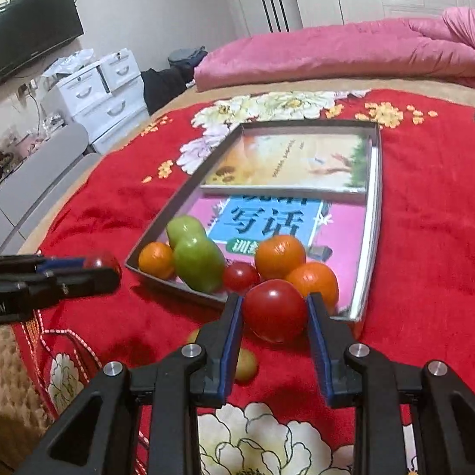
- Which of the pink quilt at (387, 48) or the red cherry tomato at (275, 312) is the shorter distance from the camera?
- the red cherry tomato
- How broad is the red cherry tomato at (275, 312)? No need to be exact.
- 3 cm
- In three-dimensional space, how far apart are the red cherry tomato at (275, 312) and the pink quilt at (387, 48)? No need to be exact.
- 74 cm
